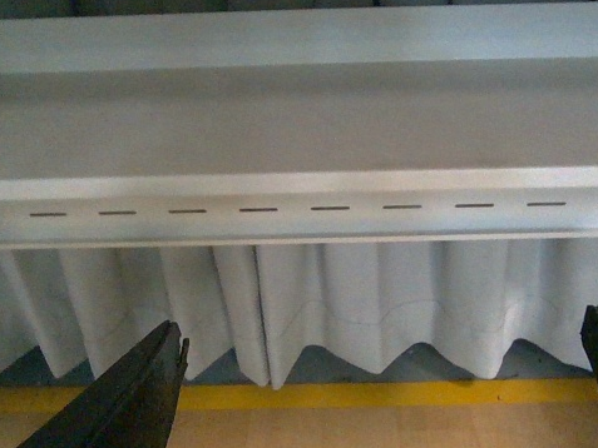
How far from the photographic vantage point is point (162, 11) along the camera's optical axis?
0.55 meters

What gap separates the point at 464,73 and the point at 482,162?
17.0 centimetres

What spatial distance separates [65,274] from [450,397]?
600 mm

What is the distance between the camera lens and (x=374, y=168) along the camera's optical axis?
418mm

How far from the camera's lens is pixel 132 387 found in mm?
80

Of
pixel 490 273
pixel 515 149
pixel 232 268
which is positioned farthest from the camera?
pixel 490 273

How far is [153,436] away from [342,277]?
23.10 inches

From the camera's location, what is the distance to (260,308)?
744 millimetres

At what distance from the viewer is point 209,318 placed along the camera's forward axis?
768 mm

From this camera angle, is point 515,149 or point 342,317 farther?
point 342,317

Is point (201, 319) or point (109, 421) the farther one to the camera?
point (201, 319)

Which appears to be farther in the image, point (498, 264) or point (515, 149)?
point (498, 264)

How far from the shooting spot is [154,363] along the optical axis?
0.286ft

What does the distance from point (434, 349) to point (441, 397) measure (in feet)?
0.24

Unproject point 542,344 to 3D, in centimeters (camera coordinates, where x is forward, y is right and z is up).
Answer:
(69.0, 34.4, -17.1)

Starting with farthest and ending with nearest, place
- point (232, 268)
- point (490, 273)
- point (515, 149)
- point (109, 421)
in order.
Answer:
point (490, 273)
point (232, 268)
point (515, 149)
point (109, 421)

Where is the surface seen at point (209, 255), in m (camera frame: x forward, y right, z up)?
(0.717, -0.126, -0.045)

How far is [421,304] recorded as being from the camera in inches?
29.71

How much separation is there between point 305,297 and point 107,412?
65.0 centimetres

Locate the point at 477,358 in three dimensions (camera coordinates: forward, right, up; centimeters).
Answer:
(73.1, 26.4, -20.0)

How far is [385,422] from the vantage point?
30.29 inches

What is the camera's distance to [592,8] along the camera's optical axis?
1.676 ft

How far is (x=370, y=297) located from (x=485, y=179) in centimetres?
35.3
